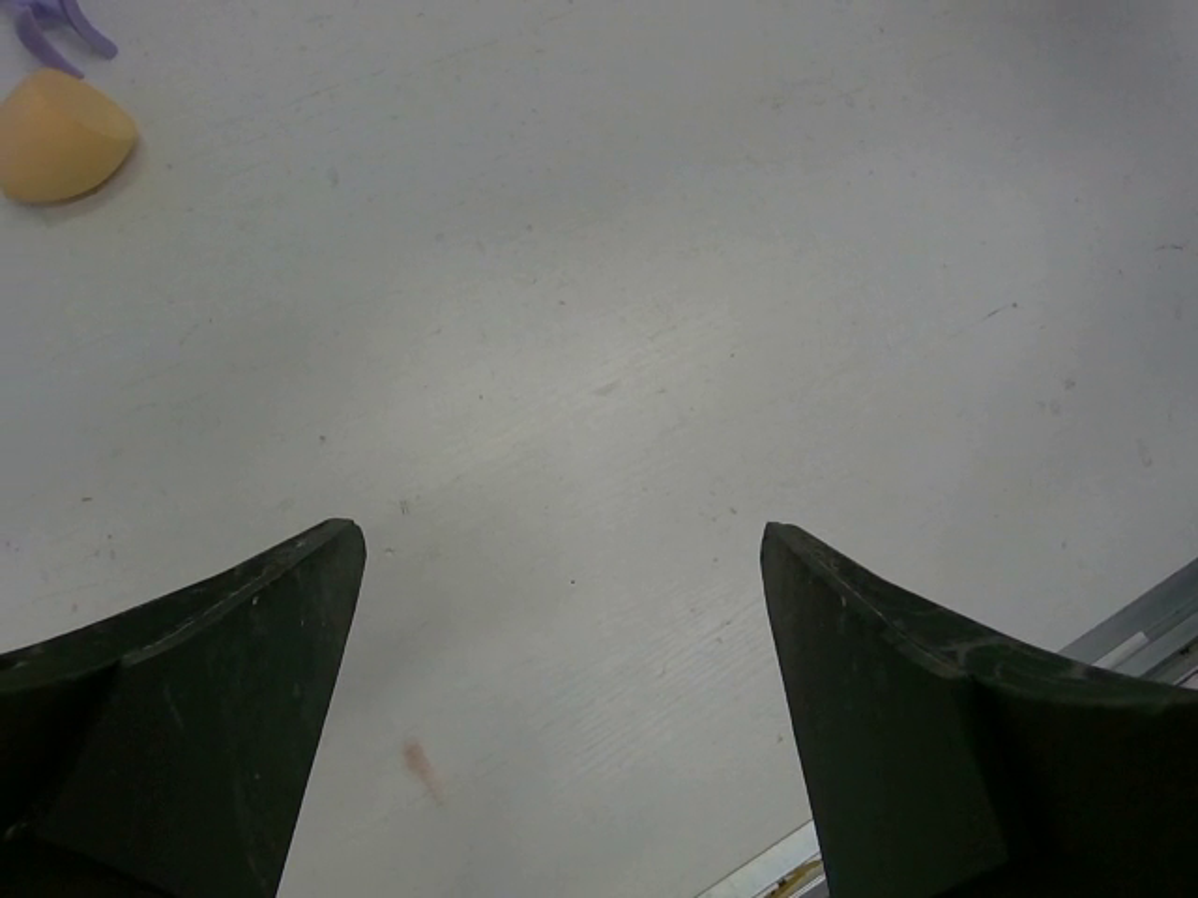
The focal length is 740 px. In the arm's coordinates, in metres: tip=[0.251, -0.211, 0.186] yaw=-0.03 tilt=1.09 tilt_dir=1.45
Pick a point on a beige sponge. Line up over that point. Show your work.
Beige sponge: at (60, 137)
Spot straight below the gripper: (506, 570)
Error right in the image ≈ -0.179 m
Error up in the image ≈ 0.162 m
Image right, in the arm's axes = (cos(yaw), sin(yaw)) = (cos(-0.03), sin(-0.03)) = (1.000, -0.030)
Image up, in the arm's axes = (-sin(yaw), cos(yaw)) = (0.030, 1.000)
Move = error right · image right + error up · image up = -0.179 · (1.000, -0.030) + 0.162 · (0.030, 1.000) = (-0.174, 0.167) m
Target = tip + move = (0.251, -0.211) + (-0.174, 0.167) = (0.077, -0.044) m
Length of the move = √((-0.174)² + 0.167²) = 0.241 m
Lined up before moving (within 0.02 m)? 0.241 ≥ 0.02, so no
